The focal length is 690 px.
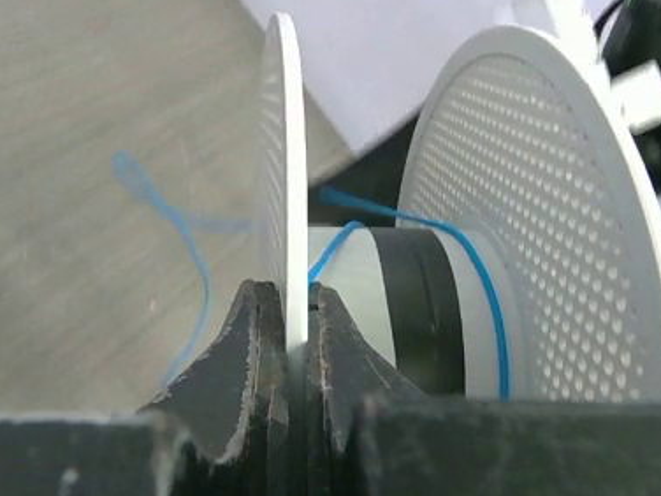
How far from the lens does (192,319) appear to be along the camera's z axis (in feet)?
1.922

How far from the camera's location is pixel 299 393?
0.332 feet

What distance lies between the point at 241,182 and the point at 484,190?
517 millimetres

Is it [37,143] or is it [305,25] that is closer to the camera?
[37,143]

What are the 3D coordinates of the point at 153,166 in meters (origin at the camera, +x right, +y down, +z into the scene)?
(-0.162, -0.075, 0.624)

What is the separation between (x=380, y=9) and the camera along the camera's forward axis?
2.636 ft

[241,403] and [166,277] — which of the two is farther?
[166,277]

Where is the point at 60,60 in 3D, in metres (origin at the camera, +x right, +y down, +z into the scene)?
(-0.241, -0.167, 0.599)

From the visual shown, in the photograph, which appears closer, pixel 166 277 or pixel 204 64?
pixel 166 277

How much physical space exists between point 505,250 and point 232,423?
0.399 feet

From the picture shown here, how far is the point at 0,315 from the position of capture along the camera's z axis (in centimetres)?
47.5

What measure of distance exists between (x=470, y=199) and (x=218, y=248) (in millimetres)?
454

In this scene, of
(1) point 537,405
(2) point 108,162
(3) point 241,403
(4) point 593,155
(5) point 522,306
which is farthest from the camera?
(2) point 108,162

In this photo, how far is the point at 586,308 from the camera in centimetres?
14.3

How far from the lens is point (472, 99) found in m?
0.208

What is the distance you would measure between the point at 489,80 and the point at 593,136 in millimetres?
58

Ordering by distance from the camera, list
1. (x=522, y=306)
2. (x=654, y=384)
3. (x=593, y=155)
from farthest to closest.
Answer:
(x=522, y=306), (x=593, y=155), (x=654, y=384)

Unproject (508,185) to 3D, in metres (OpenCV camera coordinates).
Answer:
(0.047, -0.017, 0.182)

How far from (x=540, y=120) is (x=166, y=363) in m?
0.443

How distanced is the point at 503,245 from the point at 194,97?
56.7 cm

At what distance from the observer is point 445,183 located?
22.7cm

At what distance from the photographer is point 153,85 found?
66.4 cm

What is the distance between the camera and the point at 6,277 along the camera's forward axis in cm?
48.9
